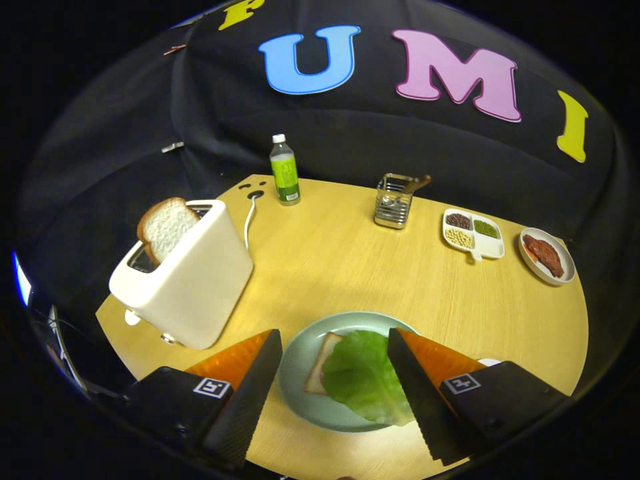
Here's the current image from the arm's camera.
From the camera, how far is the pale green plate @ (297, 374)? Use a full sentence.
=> The distance from the camera to the pale green plate @ (297, 374) is 22.5 centimetres.
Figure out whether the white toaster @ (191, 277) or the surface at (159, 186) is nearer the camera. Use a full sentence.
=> The nearer to the camera, of the surface at (159, 186) and the white toaster @ (191, 277), is the white toaster @ (191, 277).
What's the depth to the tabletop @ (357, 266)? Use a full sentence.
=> The tabletop @ (357, 266) sits 39.5 centimetres from the camera.
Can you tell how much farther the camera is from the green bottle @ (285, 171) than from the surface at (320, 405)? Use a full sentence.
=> Behind the surface at (320, 405), at a greater camera distance, sits the green bottle @ (285, 171), by 31.9 centimetres.
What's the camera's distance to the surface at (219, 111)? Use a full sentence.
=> From the look of it, the surface at (219, 111) is 65.2 centimetres from the camera.
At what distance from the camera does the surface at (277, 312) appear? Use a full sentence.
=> Looking through the camera, the surface at (277, 312) is about 32.3 centimetres away.
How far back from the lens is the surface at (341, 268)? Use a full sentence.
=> Relative to the camera, the surface at (341, 268) sits at a depth of 39.4 centimetres.
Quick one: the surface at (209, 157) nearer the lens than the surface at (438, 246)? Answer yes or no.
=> No
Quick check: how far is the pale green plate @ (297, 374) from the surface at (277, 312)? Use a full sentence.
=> The distance of the pale green plate @ (297, 374) from the surface at (277, 312) is about 12.2 centimetres.
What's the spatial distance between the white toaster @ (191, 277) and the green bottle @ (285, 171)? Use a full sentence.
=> The real-world distance between the white toaster @ (191, 277) and the green bottle @ (285, 171) is approximately 37.8 centimetres.
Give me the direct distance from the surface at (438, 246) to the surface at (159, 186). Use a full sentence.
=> The vector from the surface at (438, 246) to the surface at (159, 186) has a length of 98.6 centimetres.
